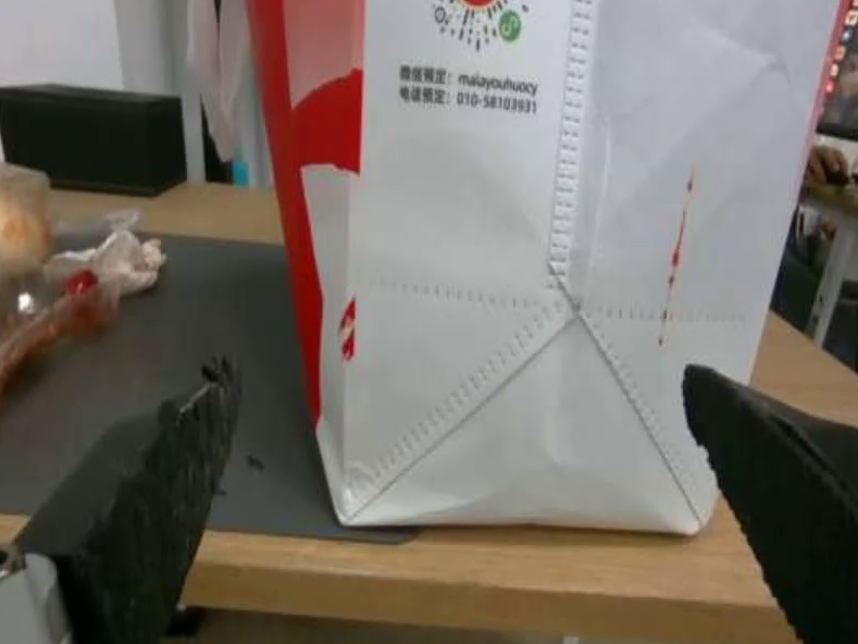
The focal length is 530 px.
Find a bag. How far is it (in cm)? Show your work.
Pixel: (542, 260)
Edge pixels: (288, 261), (780, 261)
Apparent size = 780 - 288 = 492 px
Actual size ≈ 23.9 cm
Distance = focal length * actual size / apparent size = 530 * 23.9 / 492 = 25.7 cm
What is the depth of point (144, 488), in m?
0.09
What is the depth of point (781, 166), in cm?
23.0
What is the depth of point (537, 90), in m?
0.22
